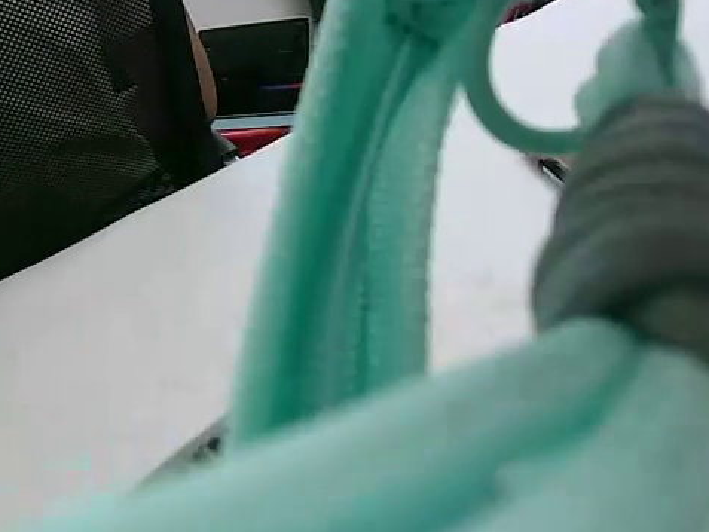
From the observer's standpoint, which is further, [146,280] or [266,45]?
[266,45]

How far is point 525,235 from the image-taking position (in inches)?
12.89

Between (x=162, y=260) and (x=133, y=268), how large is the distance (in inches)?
0.75

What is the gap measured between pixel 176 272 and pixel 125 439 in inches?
4.45

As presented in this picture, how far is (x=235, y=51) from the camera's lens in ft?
4.810

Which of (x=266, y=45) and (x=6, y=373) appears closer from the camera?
(x=6, y=373)

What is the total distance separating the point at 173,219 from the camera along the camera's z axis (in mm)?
436

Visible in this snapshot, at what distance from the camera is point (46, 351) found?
367 millimetres

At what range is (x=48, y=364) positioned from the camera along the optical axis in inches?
14.15

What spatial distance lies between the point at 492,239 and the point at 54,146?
39.6 cm

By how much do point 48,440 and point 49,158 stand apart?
1.026ft

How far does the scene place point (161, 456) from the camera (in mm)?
290

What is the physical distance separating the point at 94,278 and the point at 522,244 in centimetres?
25.4

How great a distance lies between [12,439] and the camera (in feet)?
1.064

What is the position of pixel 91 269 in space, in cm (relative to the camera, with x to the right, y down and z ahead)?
(-16.4, 0.2, 41.8)

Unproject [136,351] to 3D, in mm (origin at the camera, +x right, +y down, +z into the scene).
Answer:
(-112, 44, 347)

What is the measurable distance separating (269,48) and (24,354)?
1.179 metres

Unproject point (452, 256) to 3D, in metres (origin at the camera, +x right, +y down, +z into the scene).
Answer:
(0.048, -0.005, 0.331)

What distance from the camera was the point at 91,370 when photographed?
0.345 m

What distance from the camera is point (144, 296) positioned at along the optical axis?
38.1 centimetres
